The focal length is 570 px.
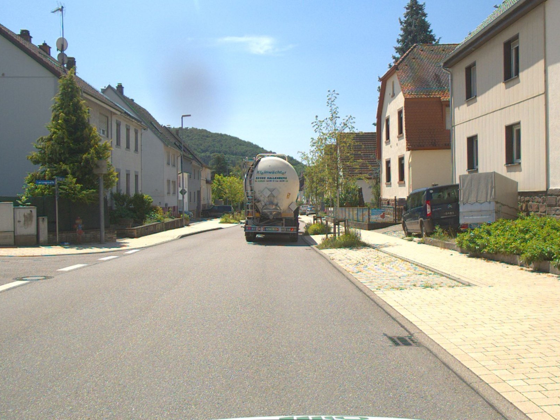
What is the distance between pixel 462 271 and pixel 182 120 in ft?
111

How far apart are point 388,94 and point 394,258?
2504 cm

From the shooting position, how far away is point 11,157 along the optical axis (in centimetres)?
2723

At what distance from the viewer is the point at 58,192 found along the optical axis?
845 inches

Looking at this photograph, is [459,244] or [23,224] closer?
[459,244]

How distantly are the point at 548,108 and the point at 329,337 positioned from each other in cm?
1348

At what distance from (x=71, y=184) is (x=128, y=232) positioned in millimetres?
6913

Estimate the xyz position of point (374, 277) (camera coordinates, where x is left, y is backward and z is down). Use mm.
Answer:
(-2021, -12071, 1381)

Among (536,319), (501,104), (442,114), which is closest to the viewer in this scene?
(536,319)

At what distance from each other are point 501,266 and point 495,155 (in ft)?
30.1

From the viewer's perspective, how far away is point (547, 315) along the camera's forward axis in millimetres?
7394

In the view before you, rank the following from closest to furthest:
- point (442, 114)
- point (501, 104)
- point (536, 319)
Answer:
point (536, 319) → point (501, 104) → point (442, 114)

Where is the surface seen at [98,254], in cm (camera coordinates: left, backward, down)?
(621, -1952, 144)

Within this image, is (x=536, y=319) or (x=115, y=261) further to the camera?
(x=115, y=261)

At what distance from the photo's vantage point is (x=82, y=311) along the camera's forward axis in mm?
8353

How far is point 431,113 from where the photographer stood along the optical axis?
3301cm

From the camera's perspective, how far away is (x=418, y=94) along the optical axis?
33086mm

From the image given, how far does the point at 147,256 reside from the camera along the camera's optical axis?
710 inches

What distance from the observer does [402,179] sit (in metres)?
36.2

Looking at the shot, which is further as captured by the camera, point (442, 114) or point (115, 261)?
point (442, 114)

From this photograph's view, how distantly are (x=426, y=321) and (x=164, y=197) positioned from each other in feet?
157

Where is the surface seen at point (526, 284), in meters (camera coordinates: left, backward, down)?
(-4.40, -9.99, 1.27)

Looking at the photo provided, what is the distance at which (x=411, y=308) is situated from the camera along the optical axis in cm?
843
